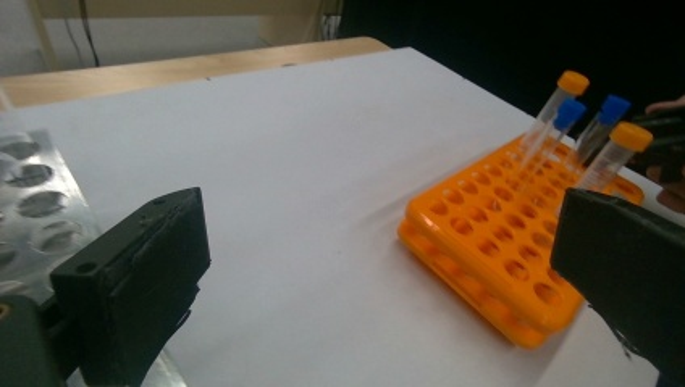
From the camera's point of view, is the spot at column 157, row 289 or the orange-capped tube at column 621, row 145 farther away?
Of the two, the orange-capped tube at column 621, row 145 and the spot at column 157, row 289, the farther is the orange-capped tube at column 621, row 145.
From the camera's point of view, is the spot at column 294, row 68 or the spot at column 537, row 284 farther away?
Of the two, the spot at column 537, row 284 and the spot at column 294, row 68, the farther is the spot at column 294, row 68.
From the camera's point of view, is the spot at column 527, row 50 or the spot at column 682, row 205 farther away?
Of the two, the spot at column 682, row 205 and the spot at column 527, row 50, the farther is the spot at column 527, row 50.
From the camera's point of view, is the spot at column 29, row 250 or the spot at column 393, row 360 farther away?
Of the two, the spot at column 393, row 360 and the spot at column 29, row 250, the farther is the spot at column 393, row 360.
